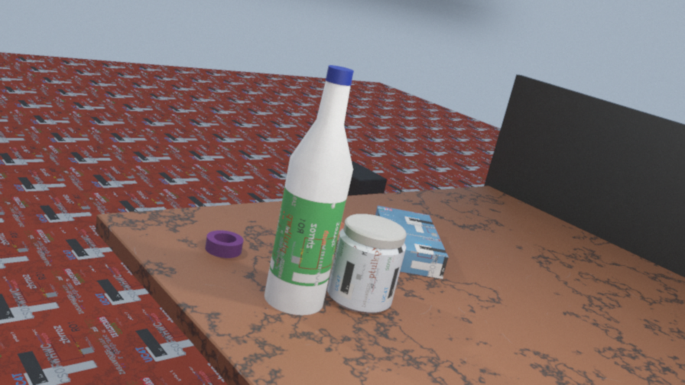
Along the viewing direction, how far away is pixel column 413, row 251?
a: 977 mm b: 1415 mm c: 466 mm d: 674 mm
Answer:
a
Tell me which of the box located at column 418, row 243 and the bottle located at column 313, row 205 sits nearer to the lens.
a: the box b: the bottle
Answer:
b
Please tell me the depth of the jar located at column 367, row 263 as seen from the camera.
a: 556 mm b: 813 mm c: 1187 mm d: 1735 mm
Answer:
b
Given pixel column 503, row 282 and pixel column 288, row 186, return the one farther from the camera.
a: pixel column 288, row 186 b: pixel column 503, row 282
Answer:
b
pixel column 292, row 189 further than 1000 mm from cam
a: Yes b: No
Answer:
b
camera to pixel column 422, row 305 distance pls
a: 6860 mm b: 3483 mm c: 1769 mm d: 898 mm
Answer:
d
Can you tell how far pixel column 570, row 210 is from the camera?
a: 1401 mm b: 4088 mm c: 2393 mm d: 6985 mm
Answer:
a
